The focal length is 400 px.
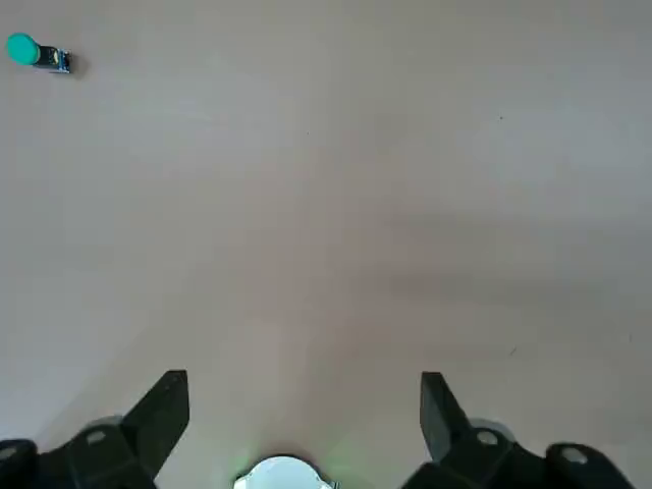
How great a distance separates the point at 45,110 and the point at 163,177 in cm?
20.5

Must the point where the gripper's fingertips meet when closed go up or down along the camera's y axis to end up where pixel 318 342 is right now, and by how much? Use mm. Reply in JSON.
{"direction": "down", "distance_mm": 110}

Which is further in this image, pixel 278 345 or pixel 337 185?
pixel 278 345

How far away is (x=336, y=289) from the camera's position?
2.184 ft

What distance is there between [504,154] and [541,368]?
0.381 meters

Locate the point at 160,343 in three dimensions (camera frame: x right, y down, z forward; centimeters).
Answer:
(-29.3, 16.4, 69.0)

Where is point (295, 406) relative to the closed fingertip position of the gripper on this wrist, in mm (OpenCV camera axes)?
(-49, 233, 558)

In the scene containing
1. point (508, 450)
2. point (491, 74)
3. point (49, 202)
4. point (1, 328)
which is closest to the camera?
point (508, 450)

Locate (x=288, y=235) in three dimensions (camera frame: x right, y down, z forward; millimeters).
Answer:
(-64, -23, 647)

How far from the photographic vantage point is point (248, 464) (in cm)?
74.1

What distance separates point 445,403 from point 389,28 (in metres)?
0.596

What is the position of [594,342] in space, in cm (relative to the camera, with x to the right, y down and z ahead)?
(46.4, 16.1, 68.1)

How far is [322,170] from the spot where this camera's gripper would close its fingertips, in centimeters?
50.0

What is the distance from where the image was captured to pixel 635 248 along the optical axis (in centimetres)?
64.5

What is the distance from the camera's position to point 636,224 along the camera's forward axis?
2.089 ft

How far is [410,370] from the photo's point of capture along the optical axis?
69.6cm

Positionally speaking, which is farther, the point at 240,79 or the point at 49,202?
the point at 49,202

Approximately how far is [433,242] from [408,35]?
12.53 inches

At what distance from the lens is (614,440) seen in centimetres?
72.2

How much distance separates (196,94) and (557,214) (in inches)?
23.70

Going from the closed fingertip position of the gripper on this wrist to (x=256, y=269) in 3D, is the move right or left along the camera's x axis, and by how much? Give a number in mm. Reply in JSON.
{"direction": "left", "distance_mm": 111}

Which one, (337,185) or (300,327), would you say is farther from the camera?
(300,327)

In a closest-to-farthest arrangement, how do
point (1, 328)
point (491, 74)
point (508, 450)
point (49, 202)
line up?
point (508, 450) < point (491, 74) < point (49, 202) < point (1, 328)

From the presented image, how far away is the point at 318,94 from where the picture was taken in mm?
600

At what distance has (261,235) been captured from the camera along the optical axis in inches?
25.49

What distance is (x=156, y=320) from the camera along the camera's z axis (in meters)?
0.681

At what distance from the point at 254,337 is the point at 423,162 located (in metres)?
0.407
